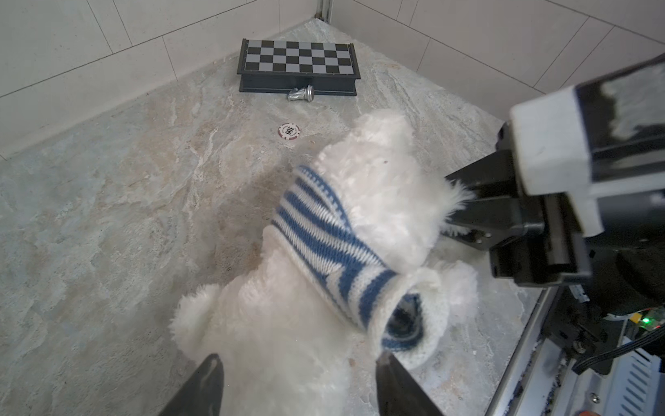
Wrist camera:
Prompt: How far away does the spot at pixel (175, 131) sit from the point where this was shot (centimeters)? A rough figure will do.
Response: 47

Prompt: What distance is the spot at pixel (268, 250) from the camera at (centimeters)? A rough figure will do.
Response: 18

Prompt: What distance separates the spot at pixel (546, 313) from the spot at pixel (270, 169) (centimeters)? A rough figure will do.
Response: 44

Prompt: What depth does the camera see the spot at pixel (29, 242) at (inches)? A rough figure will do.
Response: 13

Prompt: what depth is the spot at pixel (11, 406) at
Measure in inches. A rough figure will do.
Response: 10

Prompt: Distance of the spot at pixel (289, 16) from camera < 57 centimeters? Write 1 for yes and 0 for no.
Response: 0

